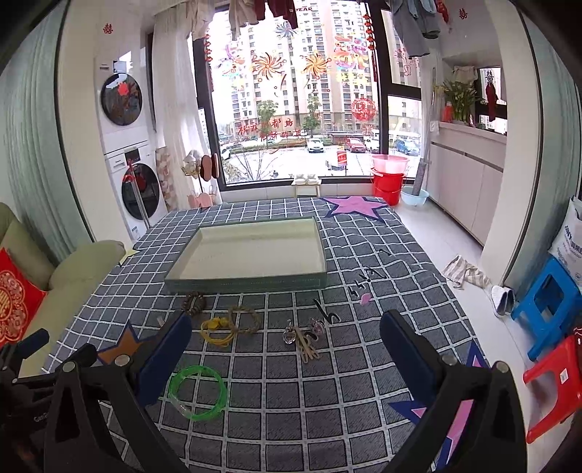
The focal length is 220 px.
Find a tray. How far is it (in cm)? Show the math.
Location: (265, 255)
Opposite edges: (174, 262), (323, 252)
Apparent size = sqrt((323 - 174)^2 + (262 - 252)^2) = 149 px
True size ≈ 30.3 cm
Depth = focal length * true size / apparent size = 220 * 30.3 / 149 = 44.7 cm
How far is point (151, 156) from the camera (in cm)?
166.4
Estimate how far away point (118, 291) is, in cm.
38.5
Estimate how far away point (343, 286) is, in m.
0.357
